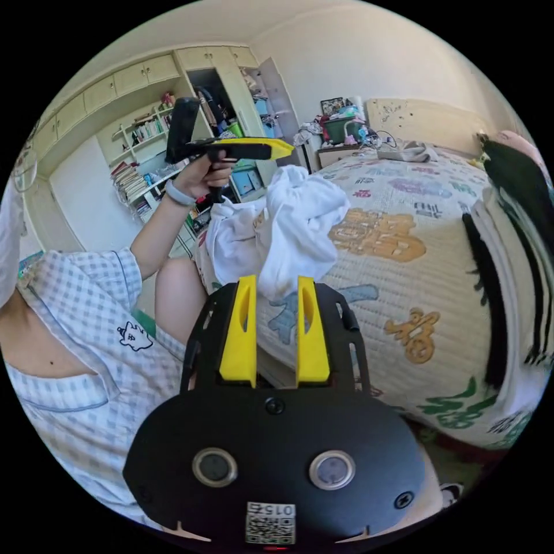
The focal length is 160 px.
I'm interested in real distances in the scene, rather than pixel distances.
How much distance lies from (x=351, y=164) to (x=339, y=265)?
1043mm

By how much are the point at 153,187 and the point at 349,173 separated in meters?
2.296

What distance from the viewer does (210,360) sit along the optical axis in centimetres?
6.3

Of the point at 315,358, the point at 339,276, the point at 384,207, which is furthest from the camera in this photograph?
the point at 384,207

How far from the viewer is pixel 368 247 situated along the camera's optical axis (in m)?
0.251

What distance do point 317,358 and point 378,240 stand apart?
27.5 cm

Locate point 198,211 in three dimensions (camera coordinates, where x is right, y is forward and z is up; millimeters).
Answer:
(-1355, 2433, 1180)

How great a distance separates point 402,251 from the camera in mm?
219

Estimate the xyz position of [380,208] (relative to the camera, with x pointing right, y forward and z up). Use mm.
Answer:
(250, 326, 175)

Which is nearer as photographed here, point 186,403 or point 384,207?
point 186,403

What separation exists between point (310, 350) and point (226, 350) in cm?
3.8

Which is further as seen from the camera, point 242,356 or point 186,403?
point 242,356

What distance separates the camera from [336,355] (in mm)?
65

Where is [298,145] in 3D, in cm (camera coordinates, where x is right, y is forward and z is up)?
(31.1, 188.0, 198.4)

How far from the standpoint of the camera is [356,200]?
0.386 meters

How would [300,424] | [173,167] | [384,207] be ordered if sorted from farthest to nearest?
[173,167]
[384,207]
[300,424]

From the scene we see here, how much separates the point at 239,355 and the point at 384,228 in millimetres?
336

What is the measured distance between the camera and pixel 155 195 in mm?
1672

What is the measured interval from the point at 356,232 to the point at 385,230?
2.28 inches

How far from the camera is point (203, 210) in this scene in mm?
2509

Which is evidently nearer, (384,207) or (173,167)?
(384,207)

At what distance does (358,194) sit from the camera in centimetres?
41.0

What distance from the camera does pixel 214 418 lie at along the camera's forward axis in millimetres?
39
